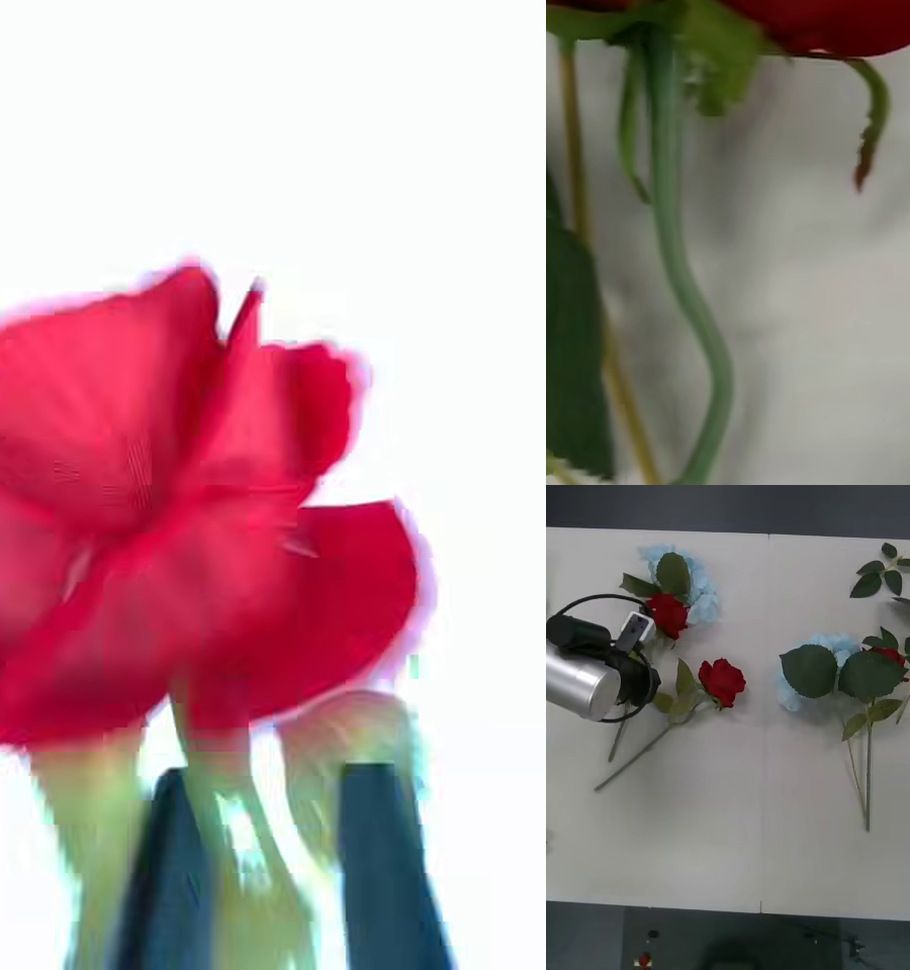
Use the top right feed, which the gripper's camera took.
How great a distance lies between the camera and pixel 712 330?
0.400 ft

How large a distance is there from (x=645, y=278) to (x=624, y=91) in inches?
1.67

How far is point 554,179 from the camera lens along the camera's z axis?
5.12 inches

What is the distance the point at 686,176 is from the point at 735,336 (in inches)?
1.44

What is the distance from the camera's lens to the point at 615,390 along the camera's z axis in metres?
0.122

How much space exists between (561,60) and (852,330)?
8.9 cm

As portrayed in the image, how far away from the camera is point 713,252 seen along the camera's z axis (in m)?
0.127

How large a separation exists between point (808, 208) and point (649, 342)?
0.146ft

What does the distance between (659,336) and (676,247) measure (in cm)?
2.0

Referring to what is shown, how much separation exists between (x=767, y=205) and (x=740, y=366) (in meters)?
0.035

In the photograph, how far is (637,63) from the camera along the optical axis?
12.8cm

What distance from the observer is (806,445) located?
12.1 centimetres

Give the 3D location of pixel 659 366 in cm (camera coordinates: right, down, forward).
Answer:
(-1.5, 2.6, 12.3)

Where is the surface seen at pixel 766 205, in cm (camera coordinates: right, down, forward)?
(0.8, -0.8, 12.8)

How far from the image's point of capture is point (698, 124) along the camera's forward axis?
132 mm

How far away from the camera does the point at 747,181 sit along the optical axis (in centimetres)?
12.9

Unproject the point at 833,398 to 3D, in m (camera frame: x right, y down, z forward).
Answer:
(0.022, 0.033, 0.122)

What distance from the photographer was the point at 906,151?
0.426 feet
